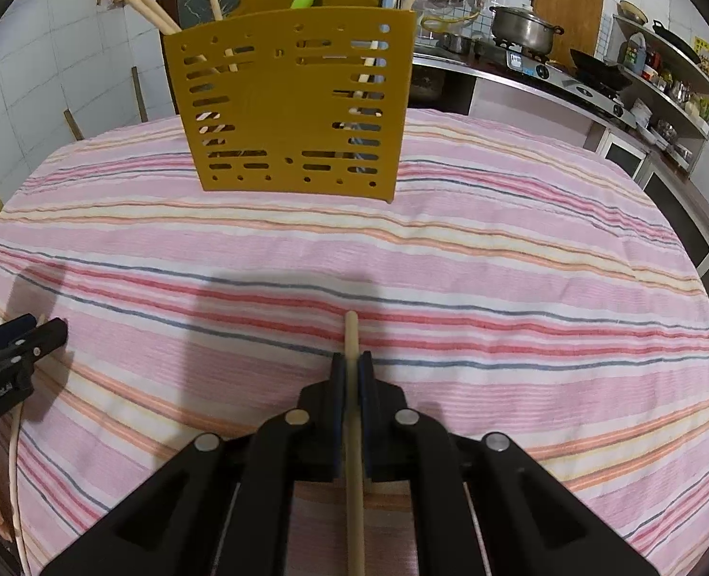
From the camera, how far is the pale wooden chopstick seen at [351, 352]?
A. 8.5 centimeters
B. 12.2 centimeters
B
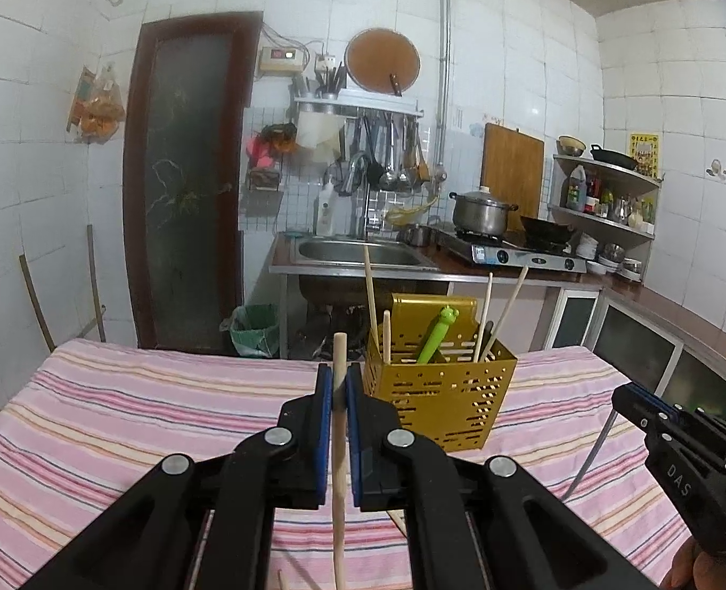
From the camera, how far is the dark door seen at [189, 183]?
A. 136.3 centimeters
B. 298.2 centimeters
A
